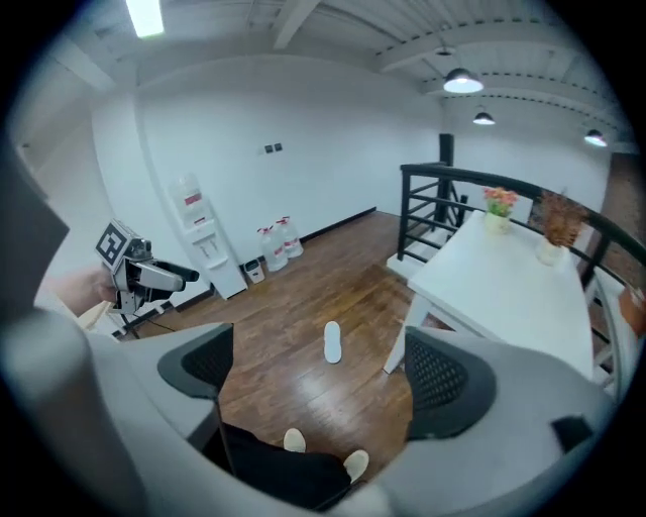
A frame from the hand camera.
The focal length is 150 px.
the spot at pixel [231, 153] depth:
1.4 m
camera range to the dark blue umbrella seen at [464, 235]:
dark blue umbrella not visible
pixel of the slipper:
[332, 341]
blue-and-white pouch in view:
no
